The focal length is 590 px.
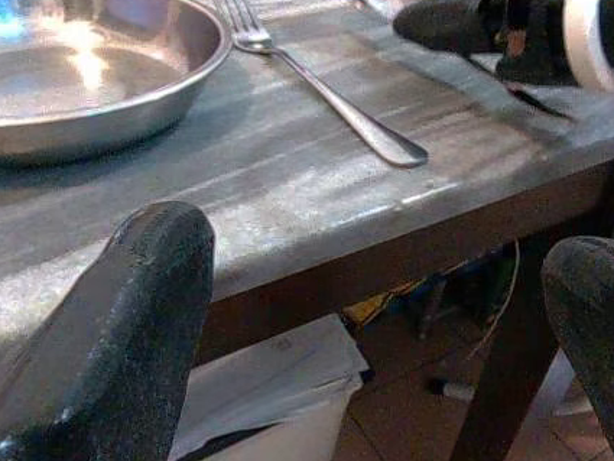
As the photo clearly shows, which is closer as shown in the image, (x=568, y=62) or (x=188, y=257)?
(x=188, y=257)

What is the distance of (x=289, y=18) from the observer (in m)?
0.369

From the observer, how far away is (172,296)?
8.2 centimetres

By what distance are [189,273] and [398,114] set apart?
8.01 inches

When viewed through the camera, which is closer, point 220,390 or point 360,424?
point 220,390

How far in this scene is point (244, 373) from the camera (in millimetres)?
715

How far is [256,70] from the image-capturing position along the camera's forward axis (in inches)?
11.89

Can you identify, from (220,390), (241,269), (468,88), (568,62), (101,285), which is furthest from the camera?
(220,390)

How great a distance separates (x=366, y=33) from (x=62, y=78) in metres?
0.177

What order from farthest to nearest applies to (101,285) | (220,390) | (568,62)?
(220,390)
(568,62)
(101,285)

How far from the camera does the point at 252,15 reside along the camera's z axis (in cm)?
36.4

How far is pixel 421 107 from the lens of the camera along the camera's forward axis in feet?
0.919

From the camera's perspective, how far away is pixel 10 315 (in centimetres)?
16.9

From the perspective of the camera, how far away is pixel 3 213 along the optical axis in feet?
0.666

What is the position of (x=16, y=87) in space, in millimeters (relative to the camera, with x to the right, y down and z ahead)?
(-128, -64, 264)

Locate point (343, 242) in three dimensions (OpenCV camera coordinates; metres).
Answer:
(0.013, 0.004, 0.213)

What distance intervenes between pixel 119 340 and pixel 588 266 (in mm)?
68

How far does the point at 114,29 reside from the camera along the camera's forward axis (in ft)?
0.961

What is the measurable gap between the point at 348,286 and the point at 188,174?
80mm

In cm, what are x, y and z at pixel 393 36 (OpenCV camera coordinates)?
(5.4, -12.0, 35.5)

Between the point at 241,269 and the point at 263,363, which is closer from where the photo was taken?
the point at 241,269

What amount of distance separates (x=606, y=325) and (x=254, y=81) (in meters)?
0.237

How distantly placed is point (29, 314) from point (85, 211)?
0.047 metres
